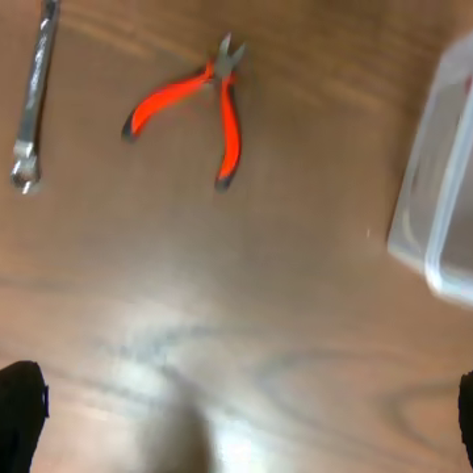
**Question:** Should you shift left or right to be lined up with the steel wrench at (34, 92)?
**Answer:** Left, judging by the image.

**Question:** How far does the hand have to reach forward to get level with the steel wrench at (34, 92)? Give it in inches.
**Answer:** 9.7 inches along the approach axis.

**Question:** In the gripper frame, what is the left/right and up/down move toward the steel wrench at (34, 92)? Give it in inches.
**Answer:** It's 6.2 inches to the left and 1.2 inches up.

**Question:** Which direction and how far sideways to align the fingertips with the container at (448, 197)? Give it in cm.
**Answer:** My estimate is 10.8 centimeters to the right.

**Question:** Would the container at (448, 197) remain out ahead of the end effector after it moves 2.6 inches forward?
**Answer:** yes

